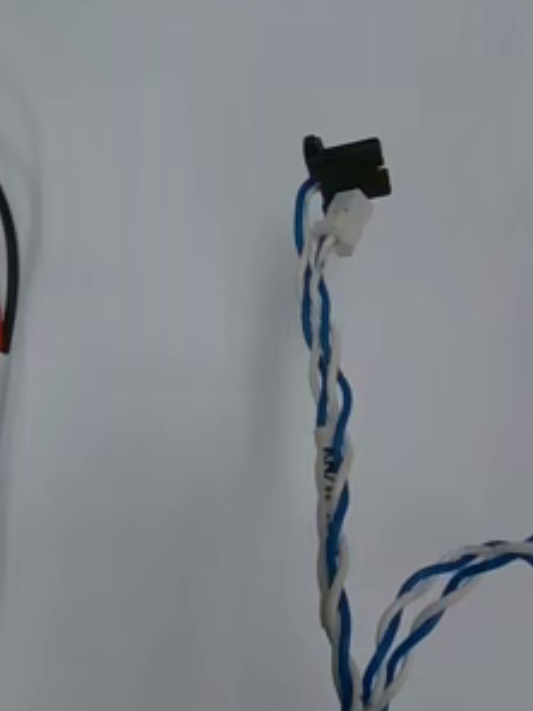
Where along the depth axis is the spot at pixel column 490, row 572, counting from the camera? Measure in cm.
About 17.9 cm.
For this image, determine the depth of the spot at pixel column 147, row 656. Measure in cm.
It's about 19.0 cm away.
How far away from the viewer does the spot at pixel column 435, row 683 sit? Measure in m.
I'd estimate 0.185 m.
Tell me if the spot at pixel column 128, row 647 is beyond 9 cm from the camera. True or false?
true
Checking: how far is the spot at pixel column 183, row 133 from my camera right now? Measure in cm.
It's 17.0 cm away.
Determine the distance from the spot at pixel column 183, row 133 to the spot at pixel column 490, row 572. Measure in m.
Straight line: 0.100 m.
